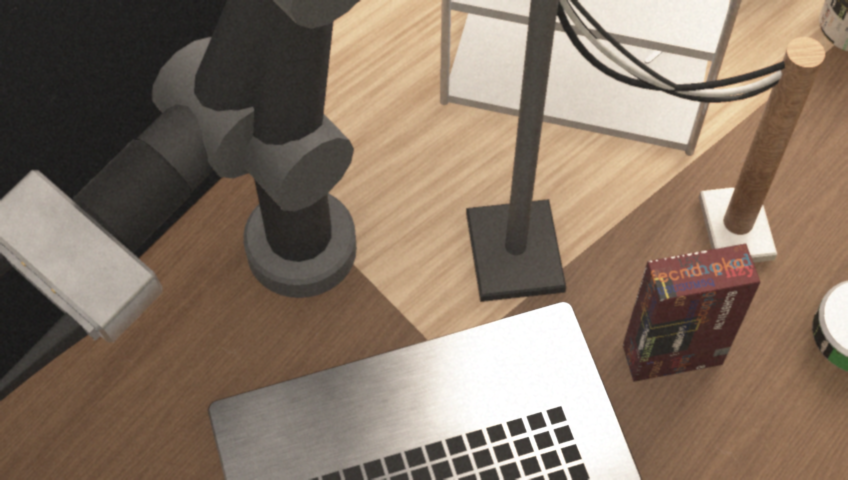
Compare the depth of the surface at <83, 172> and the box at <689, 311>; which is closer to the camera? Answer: Should be the box at <689, 311>.
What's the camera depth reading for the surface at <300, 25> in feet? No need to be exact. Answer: About 3 feet.
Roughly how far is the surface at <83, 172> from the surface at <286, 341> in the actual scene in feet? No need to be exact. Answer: Just about 2 feet.
